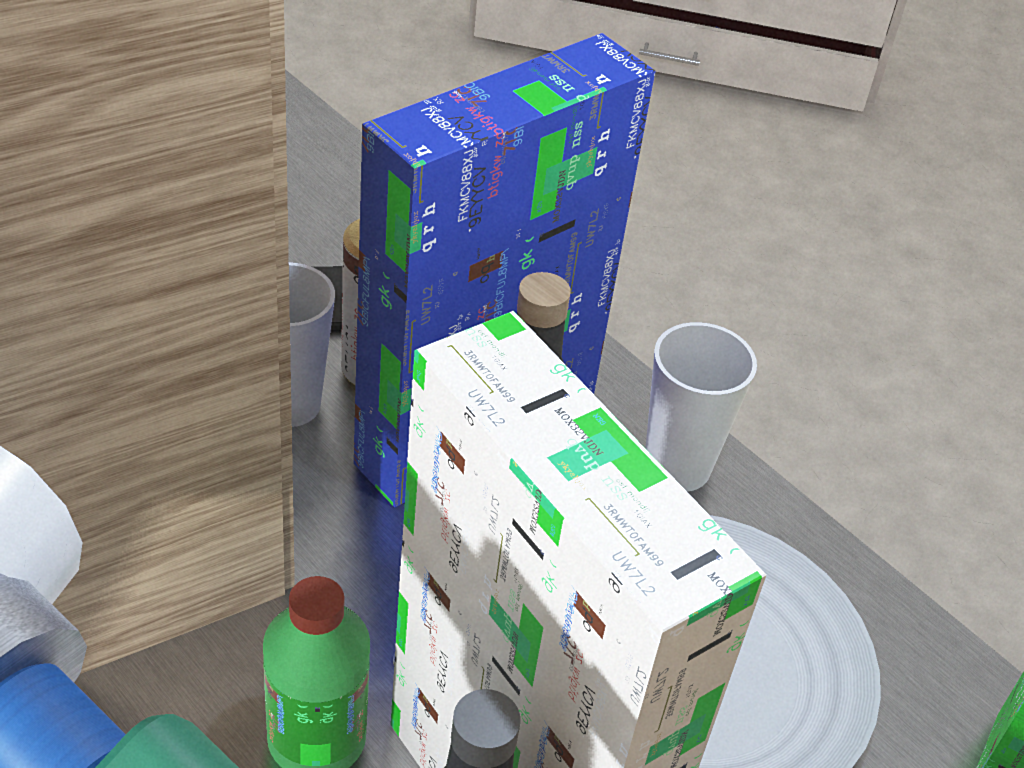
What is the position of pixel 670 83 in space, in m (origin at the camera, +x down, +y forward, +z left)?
(-0.572, 2.793, -0.302)

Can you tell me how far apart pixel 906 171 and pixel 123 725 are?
6.877 ft

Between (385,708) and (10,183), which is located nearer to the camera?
(10,183)

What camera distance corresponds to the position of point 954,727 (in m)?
0.944

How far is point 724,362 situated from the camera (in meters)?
1.038

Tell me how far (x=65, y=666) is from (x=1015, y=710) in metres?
0.542

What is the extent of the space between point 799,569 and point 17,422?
52.6 centimetres

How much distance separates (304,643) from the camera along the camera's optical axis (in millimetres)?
802

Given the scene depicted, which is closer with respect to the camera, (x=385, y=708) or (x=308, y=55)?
(x=385, y=708)

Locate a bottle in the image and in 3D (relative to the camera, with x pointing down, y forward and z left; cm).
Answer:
[316,679], at (16.2, 80.7, 10.7)

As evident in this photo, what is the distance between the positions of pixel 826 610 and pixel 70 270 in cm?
54.7

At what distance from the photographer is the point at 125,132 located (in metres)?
0.664

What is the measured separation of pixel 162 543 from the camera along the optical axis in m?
0.869

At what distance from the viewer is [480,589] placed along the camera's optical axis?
715 millimetres

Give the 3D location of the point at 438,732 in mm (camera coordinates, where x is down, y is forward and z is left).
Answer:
(199, 838, 42)

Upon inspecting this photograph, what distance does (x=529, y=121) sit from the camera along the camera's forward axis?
0.863m

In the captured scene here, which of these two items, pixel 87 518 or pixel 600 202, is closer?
pixel 87 518

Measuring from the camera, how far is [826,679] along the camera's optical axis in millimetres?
949
